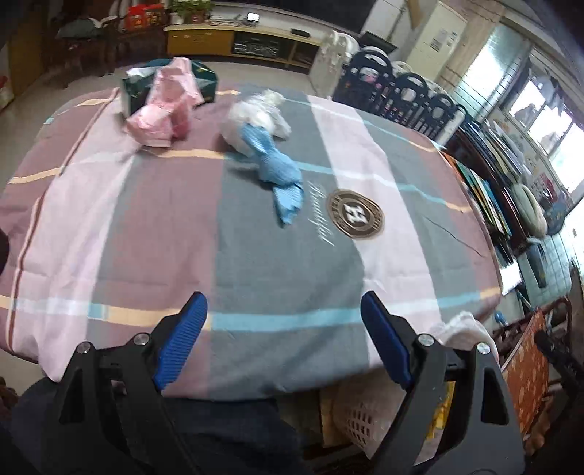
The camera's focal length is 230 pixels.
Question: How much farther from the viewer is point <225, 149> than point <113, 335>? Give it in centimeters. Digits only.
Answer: 14.4

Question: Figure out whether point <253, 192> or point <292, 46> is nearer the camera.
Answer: point <253, 192>

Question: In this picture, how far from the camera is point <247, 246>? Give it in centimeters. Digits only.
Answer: 21.4

